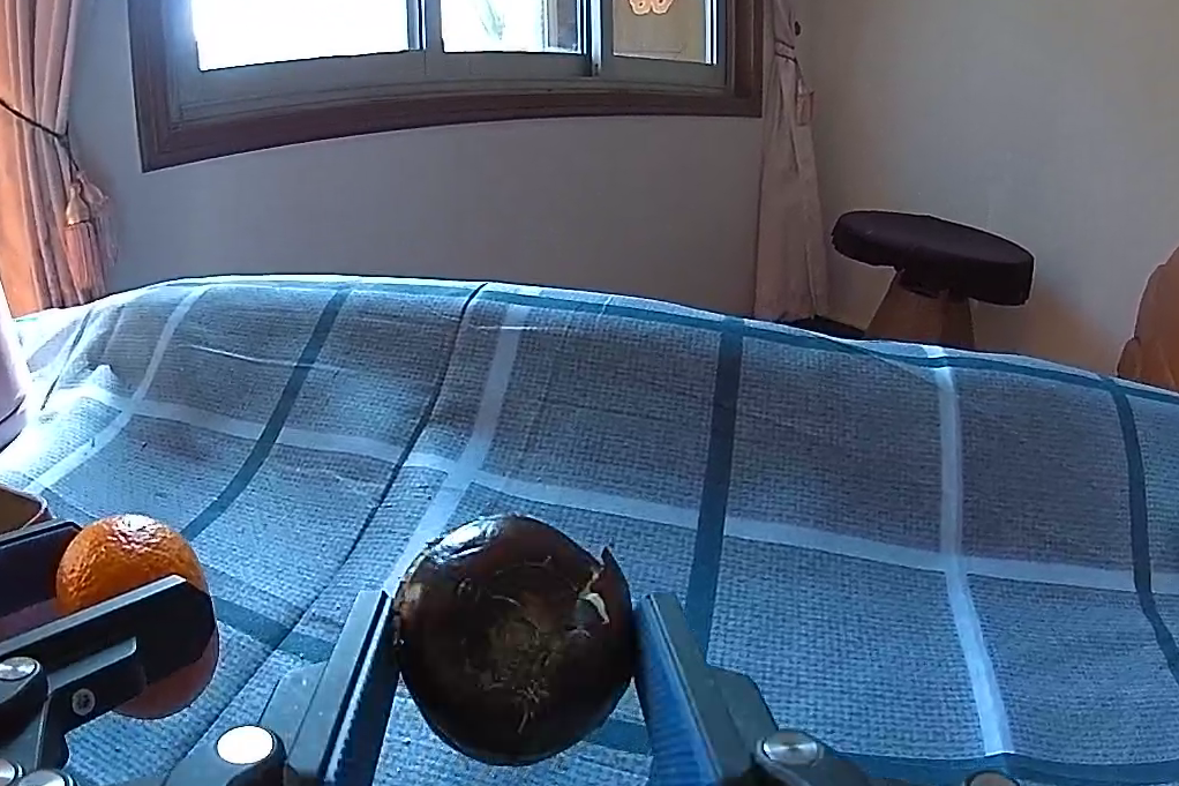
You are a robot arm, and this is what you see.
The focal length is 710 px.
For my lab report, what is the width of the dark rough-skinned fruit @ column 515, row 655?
39 mm.
